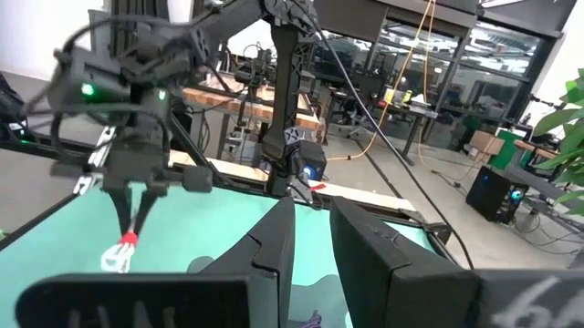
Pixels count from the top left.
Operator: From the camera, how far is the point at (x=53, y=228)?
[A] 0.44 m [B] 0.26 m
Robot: [A]
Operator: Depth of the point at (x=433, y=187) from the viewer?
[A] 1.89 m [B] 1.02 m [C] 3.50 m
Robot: [C]
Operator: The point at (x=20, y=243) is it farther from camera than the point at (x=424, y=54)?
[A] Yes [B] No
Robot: [B]
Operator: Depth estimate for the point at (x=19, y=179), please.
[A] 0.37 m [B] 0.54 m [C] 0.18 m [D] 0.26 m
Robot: [B]
